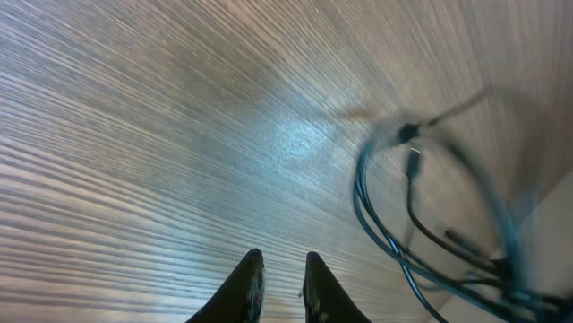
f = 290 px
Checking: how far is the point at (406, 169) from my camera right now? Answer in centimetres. 35.9cm
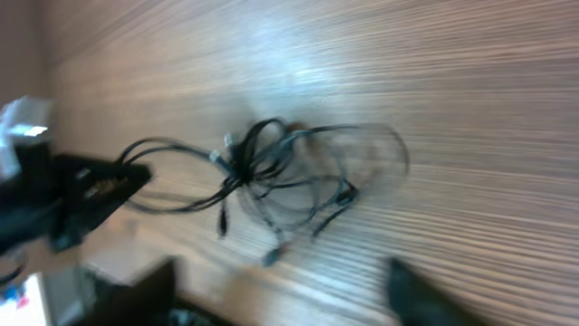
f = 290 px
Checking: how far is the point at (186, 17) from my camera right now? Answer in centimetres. 40.0cm
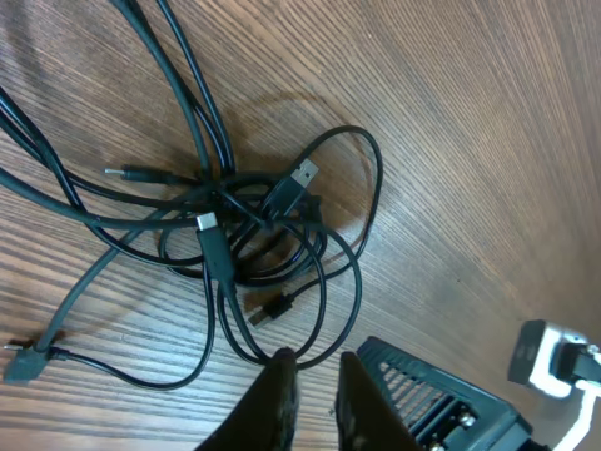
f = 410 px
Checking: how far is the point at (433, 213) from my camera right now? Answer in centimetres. 30.7cm
